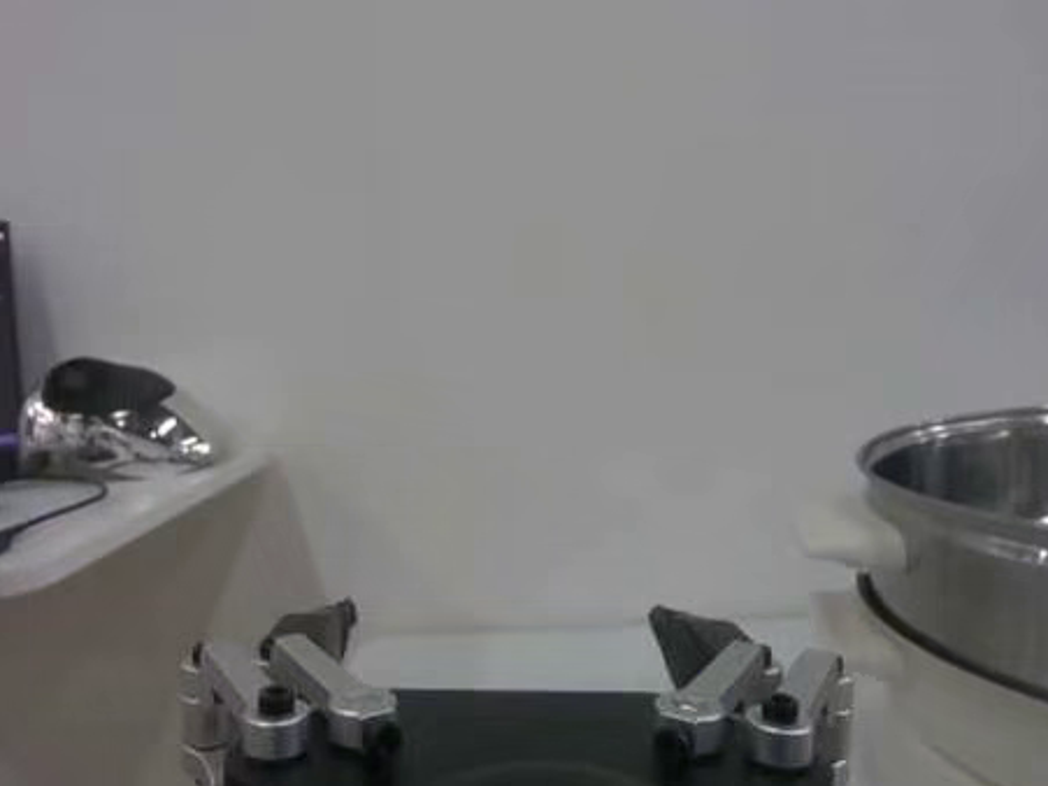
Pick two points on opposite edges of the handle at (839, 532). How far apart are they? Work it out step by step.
True size: about 4.9 cm
Opposite edges: (795, 532), (898, 532)
Apparent size = 898 - 795 = 103 px
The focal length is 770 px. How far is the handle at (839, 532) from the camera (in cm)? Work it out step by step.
Distance = focal length * true size / apparent size = 770 * 4.9 / 103 = 36.6 cm
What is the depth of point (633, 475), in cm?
73.0
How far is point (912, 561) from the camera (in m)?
0.36
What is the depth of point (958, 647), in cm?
33.4
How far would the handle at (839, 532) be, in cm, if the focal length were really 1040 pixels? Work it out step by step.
Distance = focal length * true size / apparent size = 1040 * 4.9 / 103 = 49.5 cm
